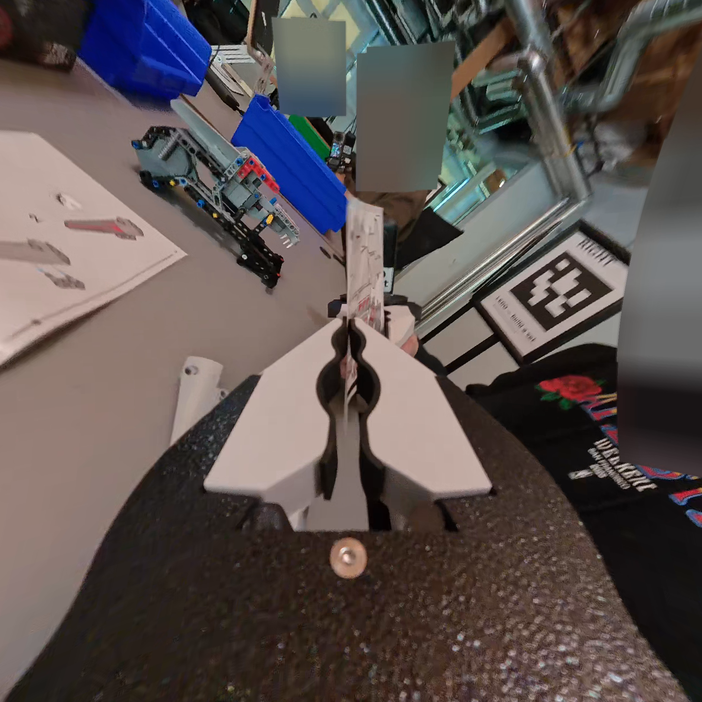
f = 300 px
- From the marker card located at (554, 292), how far is the sticker sheet located at (362, 261)?
- ~744mm
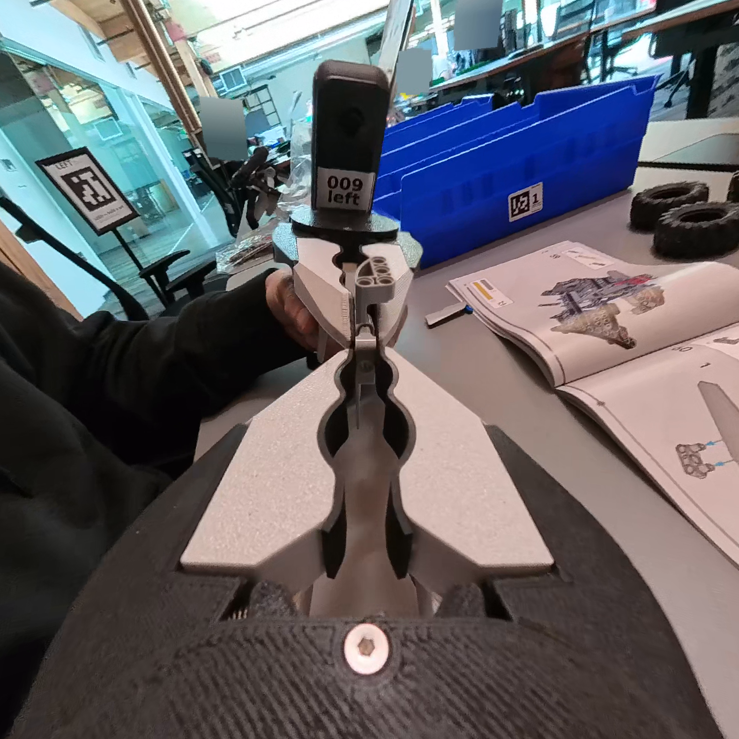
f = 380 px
- From the open instruction booklet located at (646, 349), how far is the small grey Lego connector located at (364, 344)?
- ~190mm
